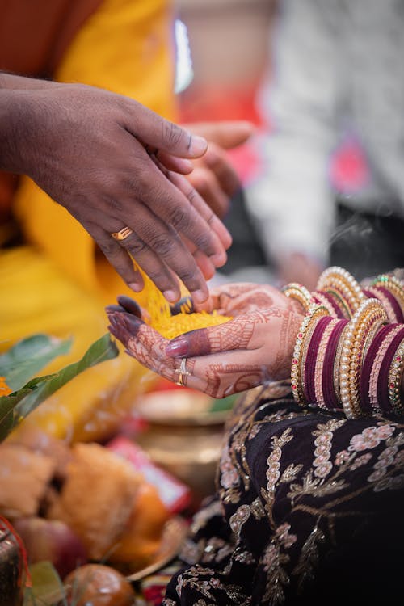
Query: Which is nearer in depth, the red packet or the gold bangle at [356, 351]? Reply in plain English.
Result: The gold bangle is closer.
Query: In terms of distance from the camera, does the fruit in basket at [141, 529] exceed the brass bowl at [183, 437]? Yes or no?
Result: no
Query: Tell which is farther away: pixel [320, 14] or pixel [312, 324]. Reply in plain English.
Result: Pixel [320, 14] is further away.
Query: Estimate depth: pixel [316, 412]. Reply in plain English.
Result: I'd estimate 597 mm.
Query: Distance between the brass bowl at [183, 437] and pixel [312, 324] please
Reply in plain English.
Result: approx 345 mm
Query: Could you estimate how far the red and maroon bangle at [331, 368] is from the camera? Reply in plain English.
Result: 568 mm.
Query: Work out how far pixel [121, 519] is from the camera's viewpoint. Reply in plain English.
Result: Its depth is about 760 mm.
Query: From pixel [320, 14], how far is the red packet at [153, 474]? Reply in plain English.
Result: approx 572 mm
